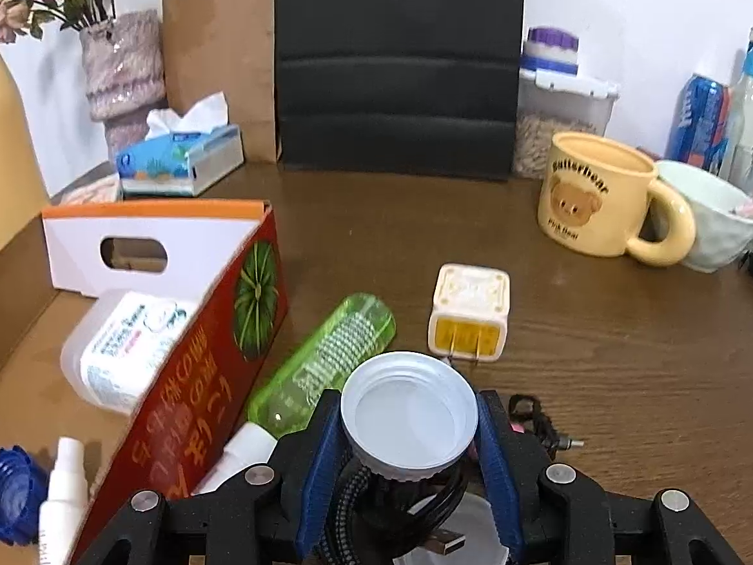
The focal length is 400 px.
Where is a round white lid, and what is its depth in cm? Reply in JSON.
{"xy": [410, 415], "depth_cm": 10.8}
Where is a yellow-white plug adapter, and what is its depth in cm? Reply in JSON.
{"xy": [470, 312], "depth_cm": 19.3}
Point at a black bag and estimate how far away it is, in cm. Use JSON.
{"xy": [400, 33], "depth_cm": 32.4}
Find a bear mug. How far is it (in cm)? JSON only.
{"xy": [605, 206], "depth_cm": 26.8}
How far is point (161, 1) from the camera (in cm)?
37.4
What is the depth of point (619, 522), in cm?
6.3
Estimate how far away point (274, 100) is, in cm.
40.8
